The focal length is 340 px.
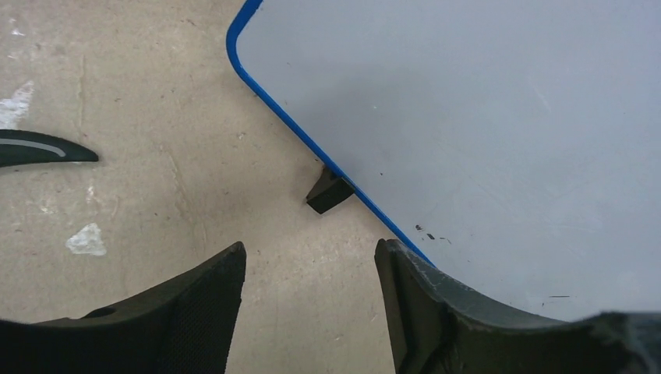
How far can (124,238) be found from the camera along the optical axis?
17.8 centimetres

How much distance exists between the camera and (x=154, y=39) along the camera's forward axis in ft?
0.593

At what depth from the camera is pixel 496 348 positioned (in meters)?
0.052

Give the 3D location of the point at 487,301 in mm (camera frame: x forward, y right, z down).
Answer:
(84, 38, 28)

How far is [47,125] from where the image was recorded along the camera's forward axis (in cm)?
16.3

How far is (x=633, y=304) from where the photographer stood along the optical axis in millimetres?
196

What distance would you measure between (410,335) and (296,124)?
0.125 meters

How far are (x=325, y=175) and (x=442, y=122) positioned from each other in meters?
0.082

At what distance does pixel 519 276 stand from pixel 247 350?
0.584 ft

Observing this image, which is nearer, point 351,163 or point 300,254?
point 351,163

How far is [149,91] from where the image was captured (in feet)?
0.592

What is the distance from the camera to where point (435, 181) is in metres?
0.184

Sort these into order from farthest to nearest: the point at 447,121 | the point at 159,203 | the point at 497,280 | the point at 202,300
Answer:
the point at 497,280 → the point at 159,203 → the point at 447,121 → the point at 202,300

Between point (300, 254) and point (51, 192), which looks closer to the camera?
point (51, 192)

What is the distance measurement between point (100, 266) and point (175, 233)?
3.9cm

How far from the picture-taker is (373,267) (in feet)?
0.805

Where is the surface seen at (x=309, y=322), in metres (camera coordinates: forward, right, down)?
(0.225, -0.017, 0.089)
